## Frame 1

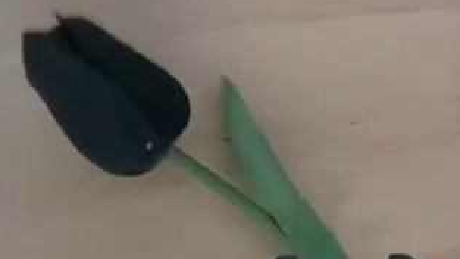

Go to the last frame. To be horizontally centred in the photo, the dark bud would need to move right.
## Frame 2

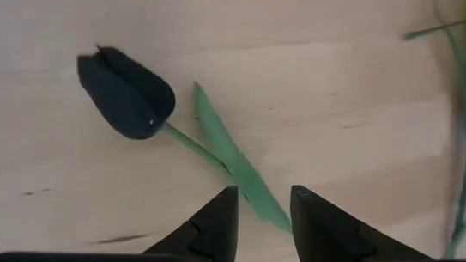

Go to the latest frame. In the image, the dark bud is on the left.
